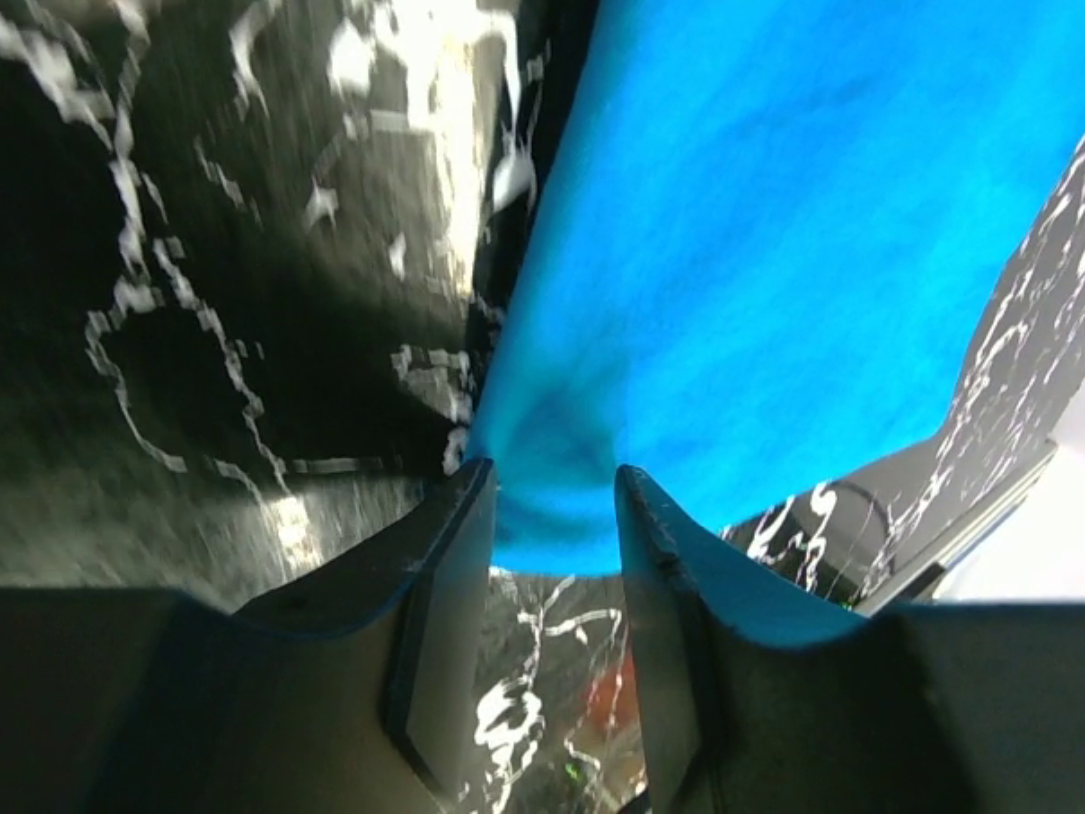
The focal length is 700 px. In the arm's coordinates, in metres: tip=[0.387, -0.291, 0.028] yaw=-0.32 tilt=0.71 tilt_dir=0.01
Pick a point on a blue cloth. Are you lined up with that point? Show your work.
Blue cloth: pixel (816, 148)
Spot straight below the gripper: (535, 464)
Offset right in the image ≈ 0.073 m
Offset up in the image ≈ 0.056 m
Image right, in the arm's axes = (cos(yaw), sin(yaw)) = (cos(-0.32), sin(-0.32)) = (0.949, -0.315)
Image up, in the arm's axes = (-sin(yaw), cos(yaw)) = (0.315, 0.949)
Move = offset right × image right + offset up × image up = 0.073 × (0.949, -0.315) + 0.056 × (0.315, 0.949) = (0.087, 0.030) m
Goal = tip + move = (0.387, -0.291) + (0.087, 0.030) = (0.474, -0.261) m
Length of the move = √(0.087² + 0.030²) = 0.092 m
Lined up (within 0.02 m)? 0.092 ≥ 0.02, so no
